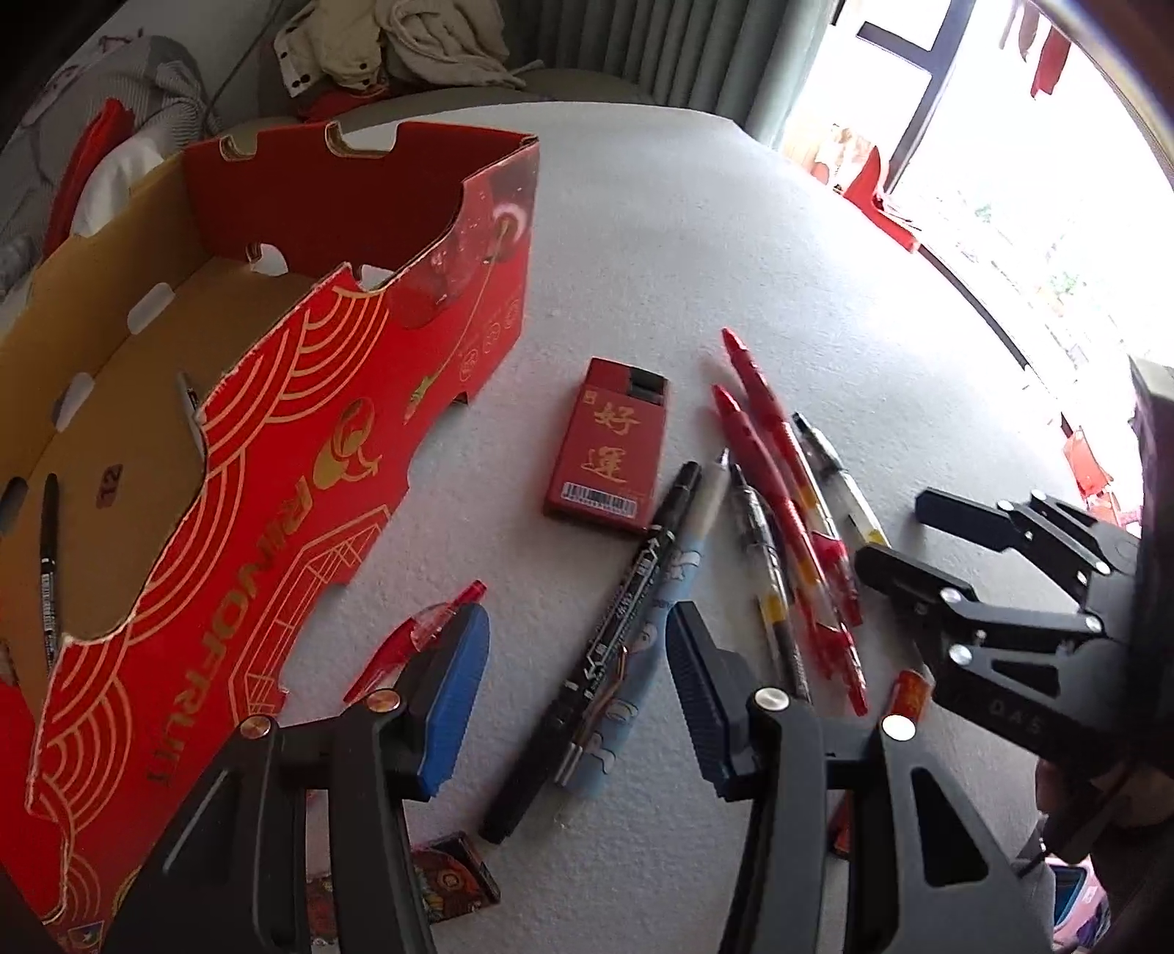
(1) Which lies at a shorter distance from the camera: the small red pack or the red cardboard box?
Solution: the red cardboard box
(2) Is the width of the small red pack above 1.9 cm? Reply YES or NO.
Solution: YES
